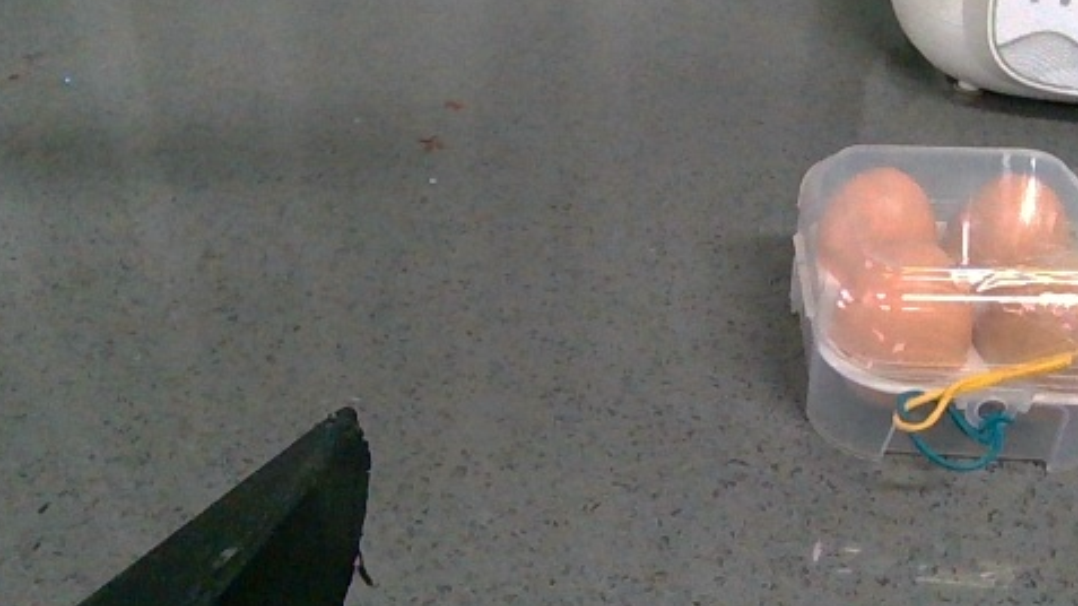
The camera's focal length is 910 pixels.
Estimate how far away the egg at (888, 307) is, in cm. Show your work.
Physical size ≈ 3.8 cm
Endpoints: (833, 312), (968, 302)
Apparent size = √((968 - 833)² + (312 - 302)²) = 135 px
Distance = focal length · physical size / apparent size = 910 · 3.8 / 135 = 25.6 cm
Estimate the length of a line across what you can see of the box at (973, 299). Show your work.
Physical size ≈ 10.7 cm
Endpoints: (969, 467), (977, 150)
Apparent size = √((977 - 969)² + (467 - 150)²) = 317 px
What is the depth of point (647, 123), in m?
0.478
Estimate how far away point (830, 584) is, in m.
0.235
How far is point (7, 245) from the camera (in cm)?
35.6
